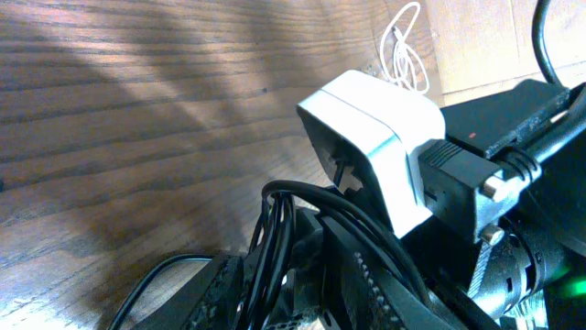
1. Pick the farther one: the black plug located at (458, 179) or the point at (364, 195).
The point at (364, 195)
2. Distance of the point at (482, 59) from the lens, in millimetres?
721 mm
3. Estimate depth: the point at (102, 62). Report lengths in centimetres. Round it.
14 cm
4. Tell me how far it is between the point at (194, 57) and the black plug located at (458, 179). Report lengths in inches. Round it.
6 in
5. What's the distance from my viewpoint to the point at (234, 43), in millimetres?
208 mm
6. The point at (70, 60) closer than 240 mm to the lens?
Yes
